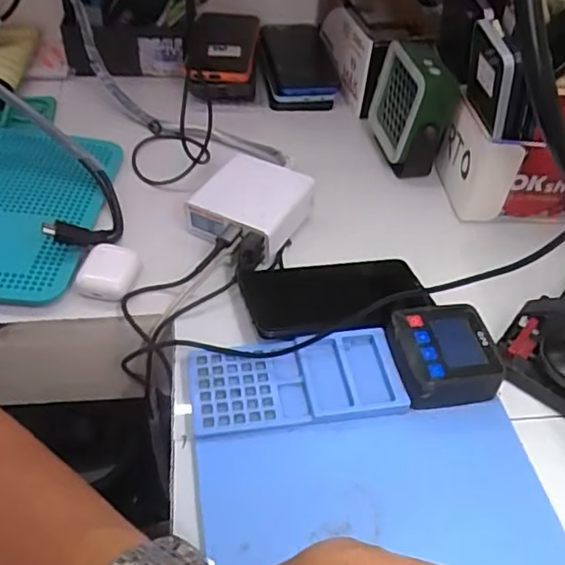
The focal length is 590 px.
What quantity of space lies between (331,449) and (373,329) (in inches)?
4.00

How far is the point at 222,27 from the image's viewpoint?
0.79 m

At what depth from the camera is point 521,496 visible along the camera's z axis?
15.41 inches

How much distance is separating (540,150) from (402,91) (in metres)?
0.16

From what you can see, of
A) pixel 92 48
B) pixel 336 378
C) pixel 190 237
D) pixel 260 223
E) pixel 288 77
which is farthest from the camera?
pixel 288 77

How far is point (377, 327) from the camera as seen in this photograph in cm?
45.9

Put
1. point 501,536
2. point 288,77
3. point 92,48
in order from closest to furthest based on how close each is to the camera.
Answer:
point 501,536
point 92,48
point 288,77

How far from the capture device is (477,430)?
41.8 centimetres

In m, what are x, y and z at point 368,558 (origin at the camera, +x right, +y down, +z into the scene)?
(0.031, 0.099, 0.214)

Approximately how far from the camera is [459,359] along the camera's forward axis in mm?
427

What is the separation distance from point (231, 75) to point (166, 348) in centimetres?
37.0

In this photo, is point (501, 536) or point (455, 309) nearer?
point (501, 536)

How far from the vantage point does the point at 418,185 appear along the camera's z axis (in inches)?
24.90

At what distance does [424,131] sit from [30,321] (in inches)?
15.62

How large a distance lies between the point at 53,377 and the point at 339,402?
265 millimetres

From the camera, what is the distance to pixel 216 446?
1.285 ft

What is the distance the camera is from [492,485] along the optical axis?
1.298 ft

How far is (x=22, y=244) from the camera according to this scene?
0.51 metres

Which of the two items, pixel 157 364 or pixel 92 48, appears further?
pixel 92 48

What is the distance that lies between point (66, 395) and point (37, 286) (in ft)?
0.40

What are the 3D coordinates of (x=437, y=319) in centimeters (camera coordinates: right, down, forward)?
(11.5, 2.7, 44.1)

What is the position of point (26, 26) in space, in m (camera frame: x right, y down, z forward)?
(-0.321, -0.321, 0.746)

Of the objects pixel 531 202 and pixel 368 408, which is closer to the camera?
pixel 368 408
